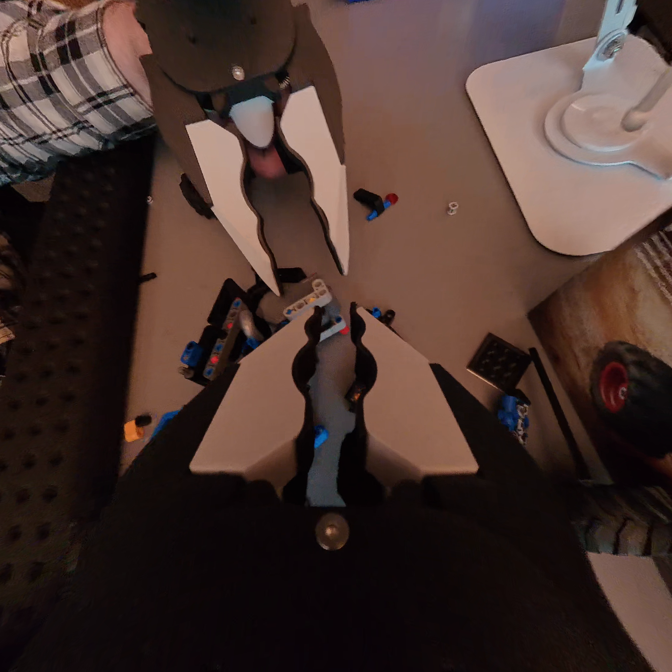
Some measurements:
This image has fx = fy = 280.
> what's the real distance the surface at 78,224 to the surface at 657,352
420 millimeters
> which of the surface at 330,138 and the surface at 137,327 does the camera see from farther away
the surface at 137,327
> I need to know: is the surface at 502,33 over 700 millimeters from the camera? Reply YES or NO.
NO
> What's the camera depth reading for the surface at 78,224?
262 millimeters
